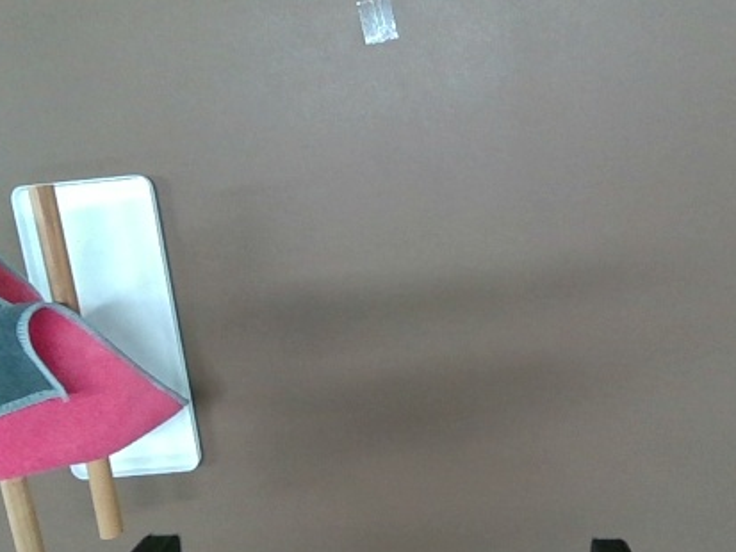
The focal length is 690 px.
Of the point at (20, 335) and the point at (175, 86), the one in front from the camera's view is the point at (20, 335).
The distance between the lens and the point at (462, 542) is 58.3cm.
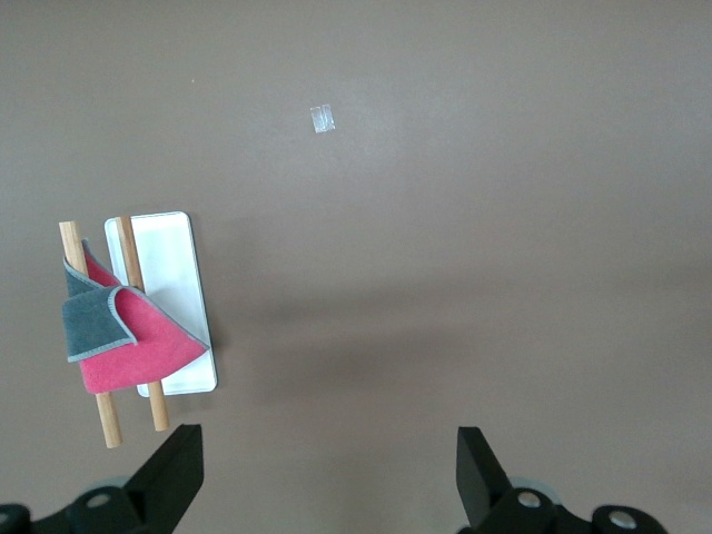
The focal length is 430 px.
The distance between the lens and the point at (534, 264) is 56.3cm.
